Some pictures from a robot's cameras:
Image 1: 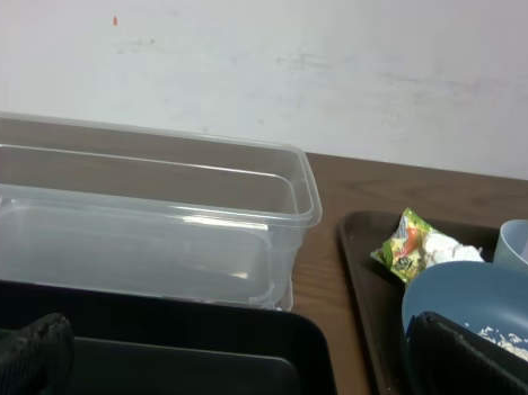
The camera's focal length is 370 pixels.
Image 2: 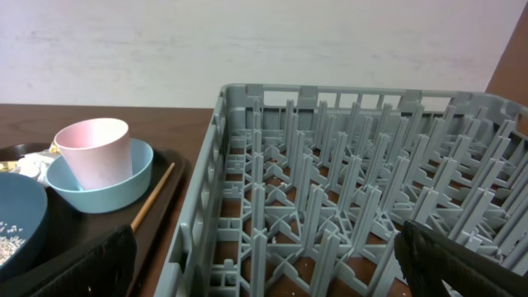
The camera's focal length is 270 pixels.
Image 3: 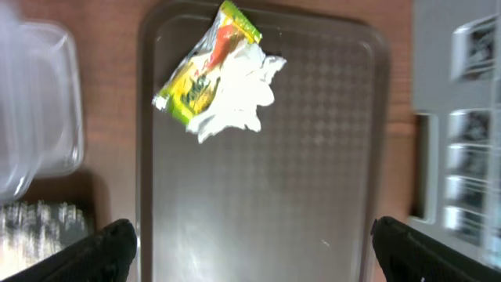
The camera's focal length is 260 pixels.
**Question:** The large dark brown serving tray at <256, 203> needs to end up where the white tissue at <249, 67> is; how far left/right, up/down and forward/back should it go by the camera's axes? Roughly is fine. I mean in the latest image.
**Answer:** Left: 1 centimeter, then up: 15 centimeters, then back: 5 centimeters

